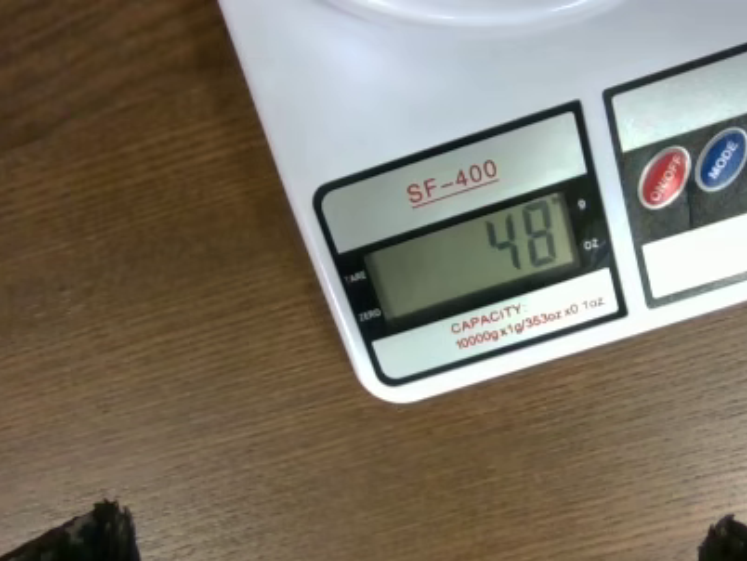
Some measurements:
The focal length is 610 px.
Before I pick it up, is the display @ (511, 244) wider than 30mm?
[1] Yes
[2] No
[2] No
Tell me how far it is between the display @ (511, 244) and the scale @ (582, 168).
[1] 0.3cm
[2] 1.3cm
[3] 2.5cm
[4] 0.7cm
[3] 2.5cm
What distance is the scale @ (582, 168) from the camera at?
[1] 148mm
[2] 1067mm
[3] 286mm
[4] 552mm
[1] 148mm
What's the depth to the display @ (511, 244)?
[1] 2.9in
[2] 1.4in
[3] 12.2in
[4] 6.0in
[4] 6.0in
